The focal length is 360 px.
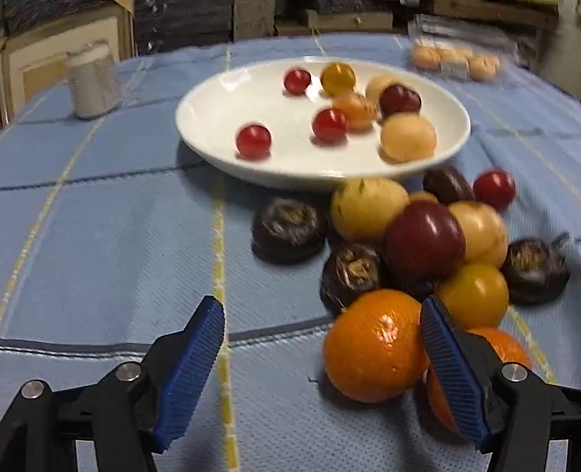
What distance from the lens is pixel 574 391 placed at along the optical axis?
0.064 m

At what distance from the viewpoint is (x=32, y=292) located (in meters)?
0.189

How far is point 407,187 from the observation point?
0.837 ft

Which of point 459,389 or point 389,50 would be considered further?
point 389,50

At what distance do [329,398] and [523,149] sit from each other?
30.9 cm

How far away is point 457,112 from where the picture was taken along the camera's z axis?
285 millimetres

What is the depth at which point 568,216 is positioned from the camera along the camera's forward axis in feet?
0.735

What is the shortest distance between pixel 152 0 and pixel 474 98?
1.244 meters

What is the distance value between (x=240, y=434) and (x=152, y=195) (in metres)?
0.189

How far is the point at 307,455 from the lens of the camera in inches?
5.06

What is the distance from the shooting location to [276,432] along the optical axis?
13.7cm

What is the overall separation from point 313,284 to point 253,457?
9.8 centimetres

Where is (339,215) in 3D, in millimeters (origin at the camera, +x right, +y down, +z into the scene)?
(26, -11, 193)

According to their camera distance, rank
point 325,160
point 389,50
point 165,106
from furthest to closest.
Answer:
1. point 389,50
2. point 165,106
3. point 325,160

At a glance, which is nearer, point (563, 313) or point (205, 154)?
point (563, 313)

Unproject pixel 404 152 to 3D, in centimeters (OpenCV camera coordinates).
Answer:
(8.4, -6.2, 25.1)

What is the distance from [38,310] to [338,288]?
18.4cm

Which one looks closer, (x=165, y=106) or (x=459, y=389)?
(x=459, y=389)

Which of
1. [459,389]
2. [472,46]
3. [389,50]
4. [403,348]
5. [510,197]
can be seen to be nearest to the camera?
[459,389]

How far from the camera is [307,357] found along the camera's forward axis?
0.163 meters

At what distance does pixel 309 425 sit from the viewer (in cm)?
13.9

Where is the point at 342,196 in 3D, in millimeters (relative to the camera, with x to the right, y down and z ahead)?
(28, -21, 191)

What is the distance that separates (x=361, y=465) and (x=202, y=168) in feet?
0.791
